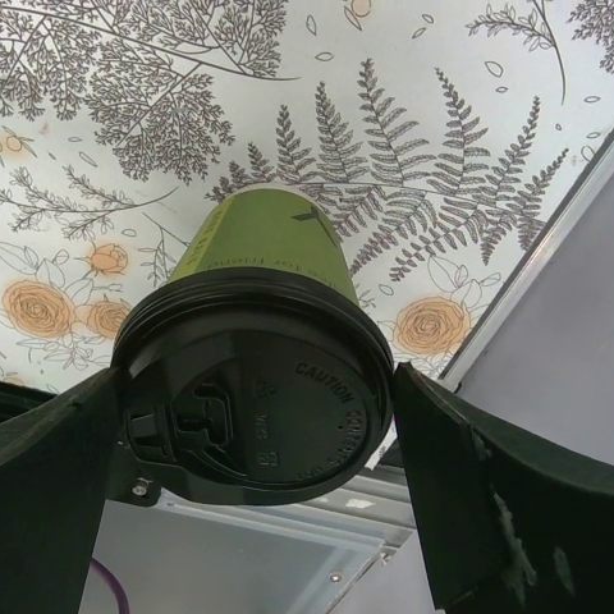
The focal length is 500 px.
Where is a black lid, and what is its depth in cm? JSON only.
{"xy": [256, 393], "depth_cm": 13.9}
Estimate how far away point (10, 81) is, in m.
0.21
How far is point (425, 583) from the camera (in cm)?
35.3
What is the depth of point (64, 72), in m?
0.20
